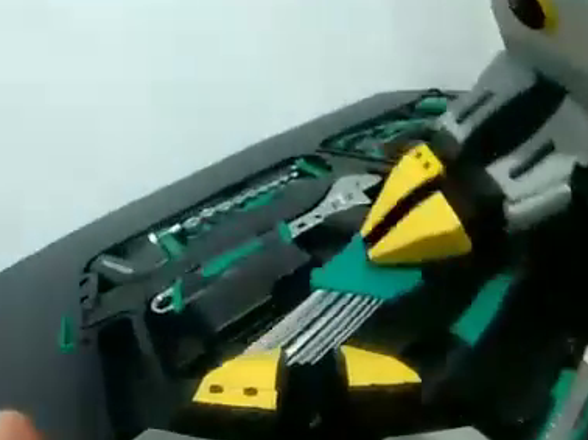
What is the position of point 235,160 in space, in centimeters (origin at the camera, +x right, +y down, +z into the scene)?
(-9.7, -9.7, 53.4)

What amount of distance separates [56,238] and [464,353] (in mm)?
620

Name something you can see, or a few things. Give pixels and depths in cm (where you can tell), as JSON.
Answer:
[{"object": "hex keys", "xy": [329, 307], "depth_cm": 15.3}, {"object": "pale desk", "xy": [111, 19], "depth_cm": 42.3}, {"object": "open toolbox", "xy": [2, 331]}]

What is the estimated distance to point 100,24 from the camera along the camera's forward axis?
416 millimetres

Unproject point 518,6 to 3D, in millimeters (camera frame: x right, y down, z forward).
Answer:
(92, -86, 90)

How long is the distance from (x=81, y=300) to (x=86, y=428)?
0.128 meters

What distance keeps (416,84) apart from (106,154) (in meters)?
0.811

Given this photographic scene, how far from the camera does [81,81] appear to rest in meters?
0.435

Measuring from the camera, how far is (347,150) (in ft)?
1.199

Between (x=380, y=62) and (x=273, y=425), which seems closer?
(x=273, y=425)

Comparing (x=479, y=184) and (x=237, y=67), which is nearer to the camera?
(x=479, y=184)

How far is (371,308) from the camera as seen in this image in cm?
14.7

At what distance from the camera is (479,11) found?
917 millimetres

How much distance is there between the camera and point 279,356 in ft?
0.348

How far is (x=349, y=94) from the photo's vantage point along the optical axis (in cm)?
73.3

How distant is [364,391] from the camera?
0.078 m

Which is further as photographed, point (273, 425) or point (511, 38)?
point (511, 38)

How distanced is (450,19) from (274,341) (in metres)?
1.129
